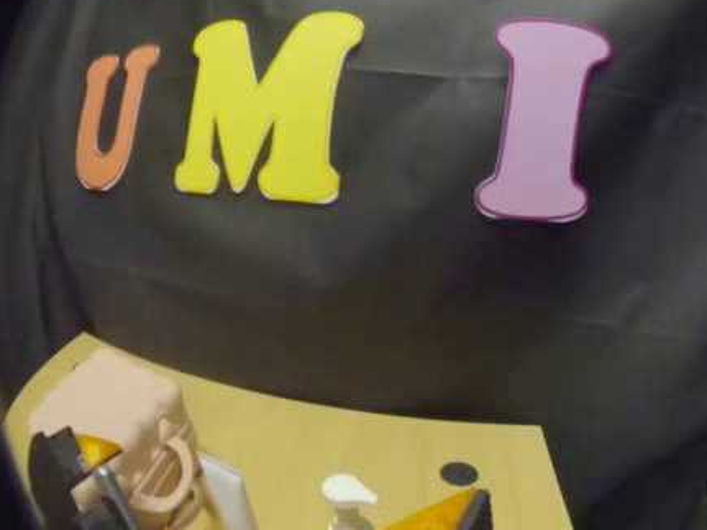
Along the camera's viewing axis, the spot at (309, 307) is 0.860 m out.
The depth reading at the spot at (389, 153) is 0.781 m.
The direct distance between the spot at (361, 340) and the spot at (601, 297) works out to 0.388 m.
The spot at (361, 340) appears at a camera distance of 0.856 m.
